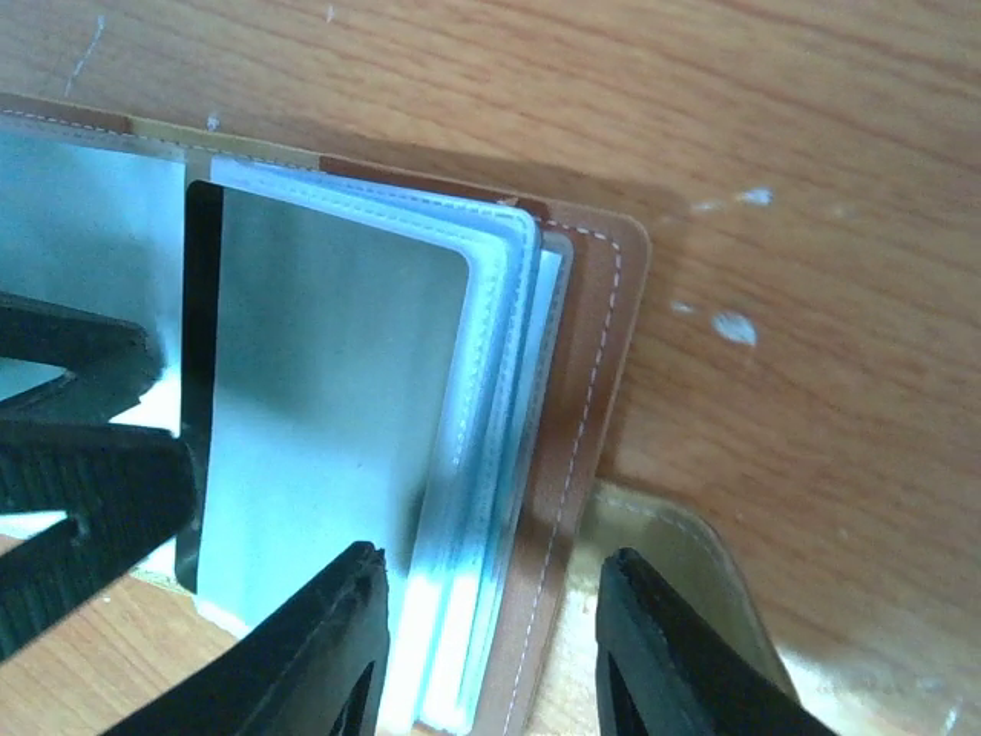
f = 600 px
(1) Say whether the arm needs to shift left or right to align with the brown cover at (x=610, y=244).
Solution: right
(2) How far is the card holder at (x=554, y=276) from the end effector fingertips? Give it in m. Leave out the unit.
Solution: 0.047
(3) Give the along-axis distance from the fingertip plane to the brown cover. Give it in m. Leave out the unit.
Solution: 0.017
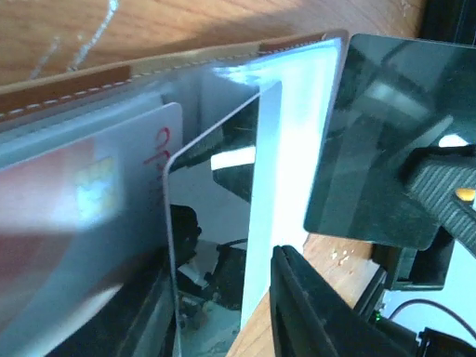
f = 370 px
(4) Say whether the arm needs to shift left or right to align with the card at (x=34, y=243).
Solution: left
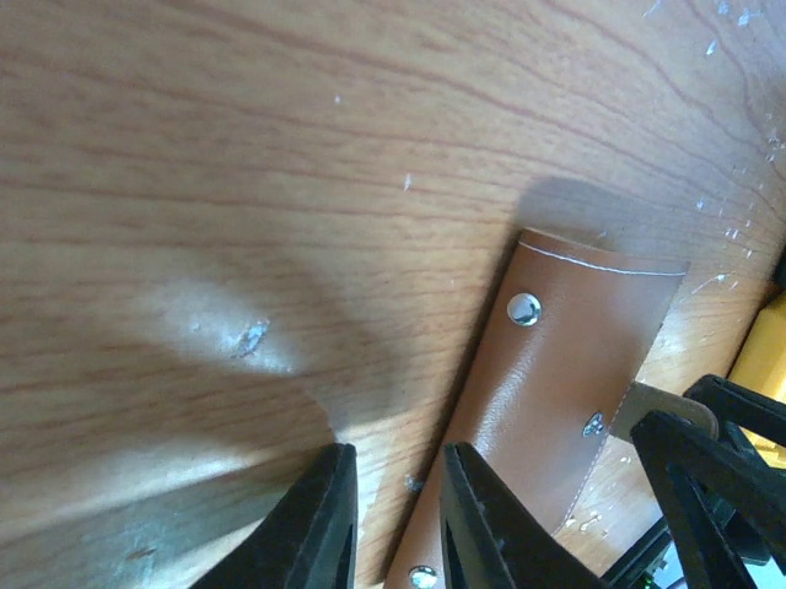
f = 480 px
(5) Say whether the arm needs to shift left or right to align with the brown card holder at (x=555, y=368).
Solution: right
